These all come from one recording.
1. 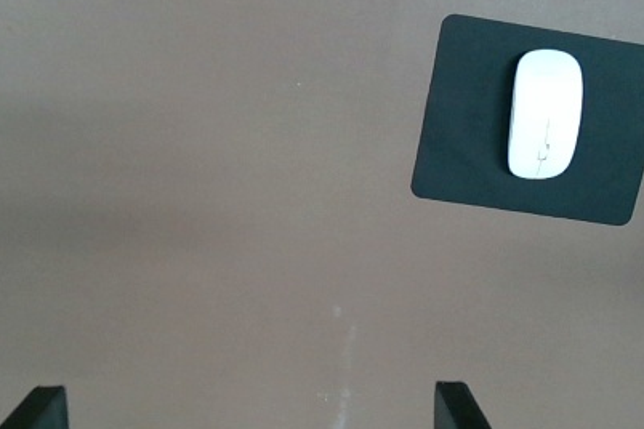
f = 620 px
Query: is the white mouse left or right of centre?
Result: Right
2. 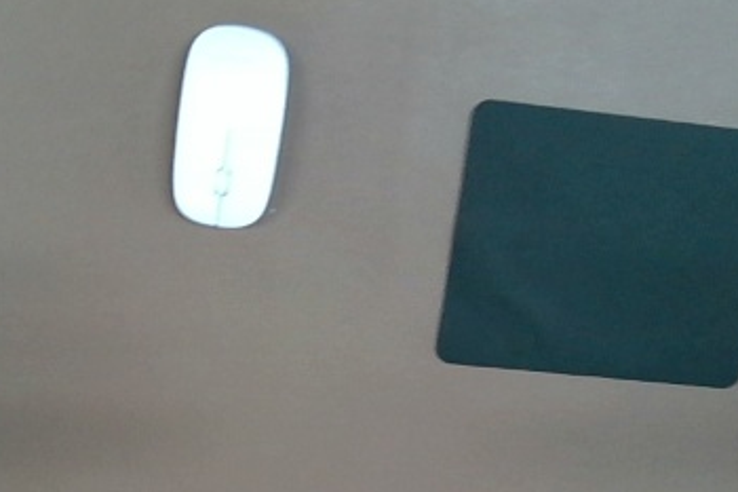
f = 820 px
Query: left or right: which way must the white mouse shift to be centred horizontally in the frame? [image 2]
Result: Right
